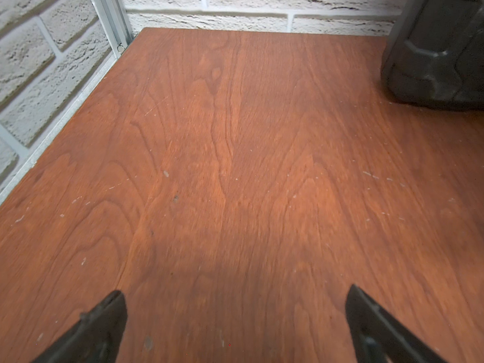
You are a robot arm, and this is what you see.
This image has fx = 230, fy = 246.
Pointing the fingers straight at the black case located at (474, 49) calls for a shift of 188 mm to the right and 87 mm up.
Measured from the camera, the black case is 178 mm away.
